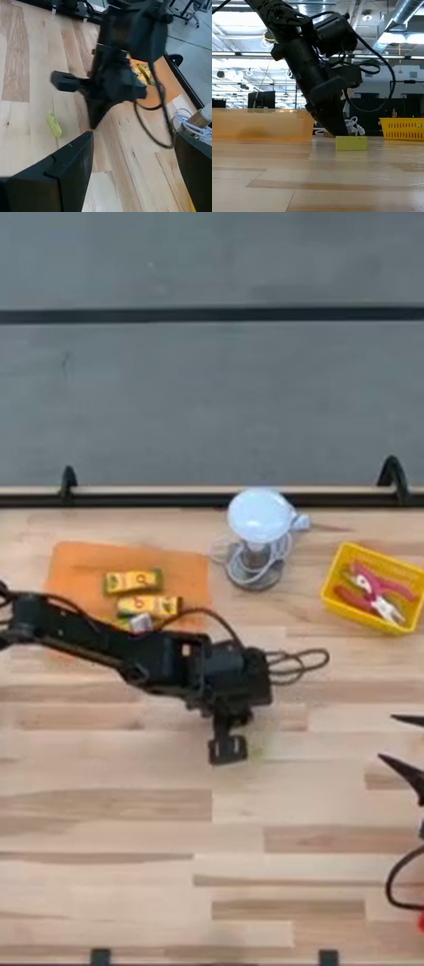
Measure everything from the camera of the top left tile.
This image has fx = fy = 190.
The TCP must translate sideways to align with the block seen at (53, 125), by 4.9 inches to the left.
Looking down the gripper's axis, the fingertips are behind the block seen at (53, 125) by 8.5 inches.
